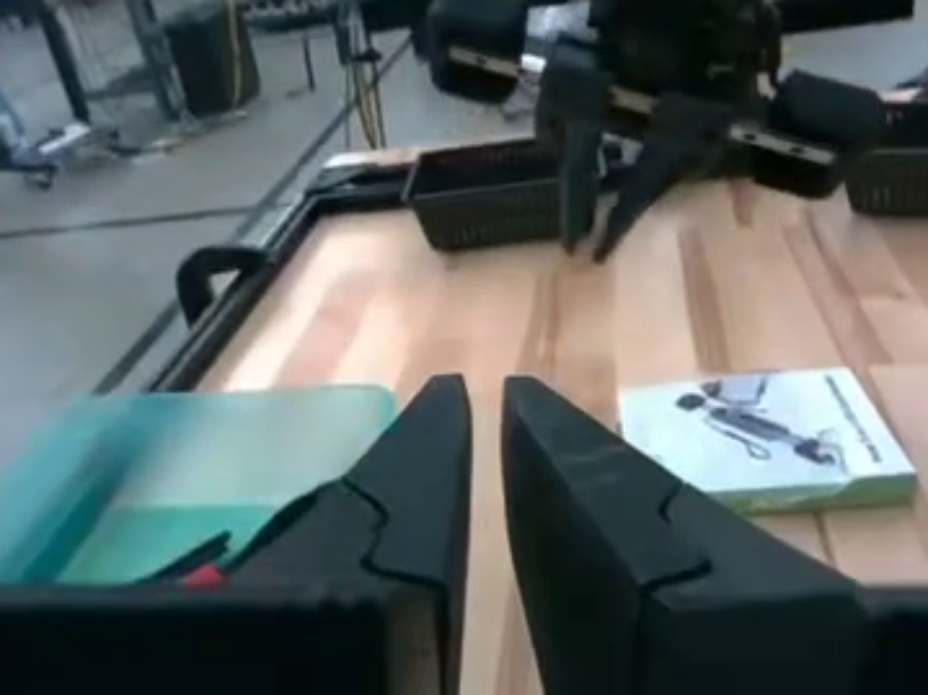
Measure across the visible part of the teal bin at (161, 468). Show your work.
Real size ≈ 8.1 cm
Edges: (151, 397), (162, 565)
Apparent size = √((162 − 151)² + (565 − 397)²) = 168 px
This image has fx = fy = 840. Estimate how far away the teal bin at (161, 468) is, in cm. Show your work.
Distance from the camera = focal length × real size ÷ apparent size = 840 × 8.1 ÷ 168 = 40.5 cm
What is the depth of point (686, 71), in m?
0.337
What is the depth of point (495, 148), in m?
0.704
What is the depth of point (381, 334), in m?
0.567
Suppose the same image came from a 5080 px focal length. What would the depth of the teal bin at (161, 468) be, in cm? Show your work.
Distance from the camera = focal length × real size ÷ apparent size = 5080 × 8.1 ÷ 168 = 244.9 cm
